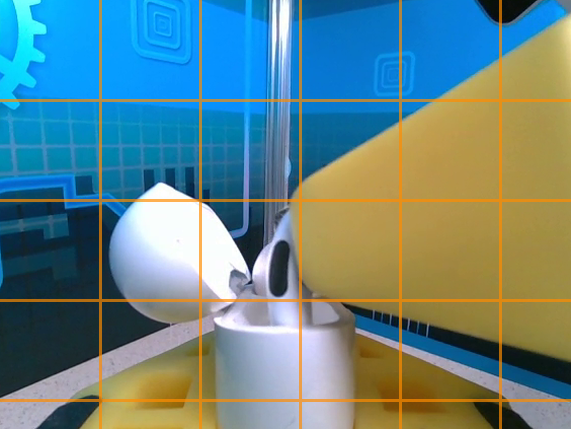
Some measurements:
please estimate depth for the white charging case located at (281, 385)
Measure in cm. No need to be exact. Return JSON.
{"result_cm": 5}
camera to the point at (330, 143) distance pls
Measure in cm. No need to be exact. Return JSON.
{"result_cm": 82}
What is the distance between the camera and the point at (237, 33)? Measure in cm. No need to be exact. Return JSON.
{"result_cm": 78}
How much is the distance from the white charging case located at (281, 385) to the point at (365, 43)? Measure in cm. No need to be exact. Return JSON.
{"result_cm": 79}
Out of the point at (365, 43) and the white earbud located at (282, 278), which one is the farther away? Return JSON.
{"result": "point at (365, 43)"}
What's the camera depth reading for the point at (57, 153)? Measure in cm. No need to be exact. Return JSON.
{"result_cm": 55}
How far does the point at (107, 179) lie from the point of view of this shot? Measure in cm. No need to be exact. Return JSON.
{"result_cm": 61}
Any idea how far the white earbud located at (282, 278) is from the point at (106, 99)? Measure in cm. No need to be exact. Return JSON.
{"result_cm": 63}
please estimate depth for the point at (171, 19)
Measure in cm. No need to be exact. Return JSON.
{"result_cm": 66}
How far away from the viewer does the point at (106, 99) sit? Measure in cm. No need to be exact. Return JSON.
{"result_cm": 59}
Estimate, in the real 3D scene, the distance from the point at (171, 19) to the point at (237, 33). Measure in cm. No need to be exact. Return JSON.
{"result_cm": 15}
